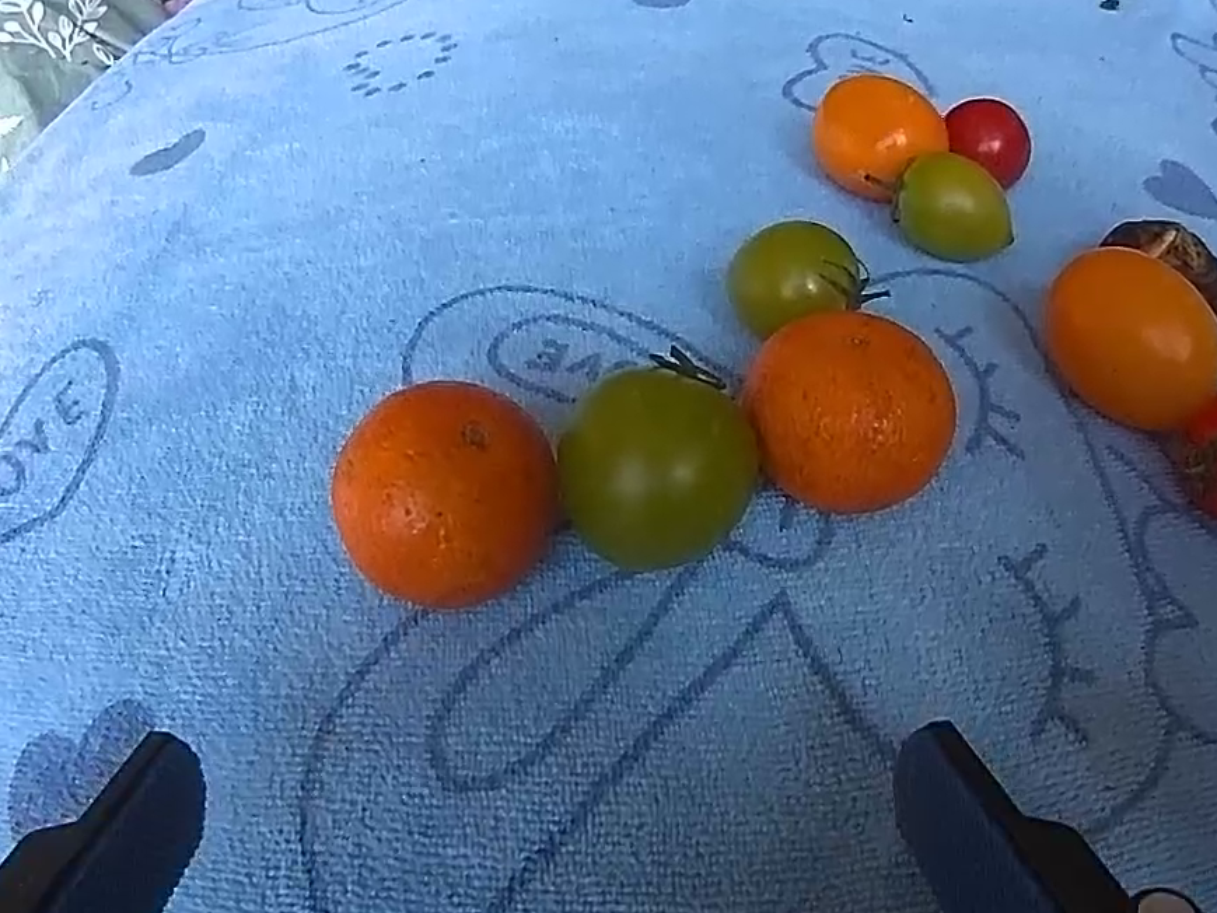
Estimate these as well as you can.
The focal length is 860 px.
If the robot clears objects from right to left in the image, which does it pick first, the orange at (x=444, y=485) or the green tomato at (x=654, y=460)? The green tomato
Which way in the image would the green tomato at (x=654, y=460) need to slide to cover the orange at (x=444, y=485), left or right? Left
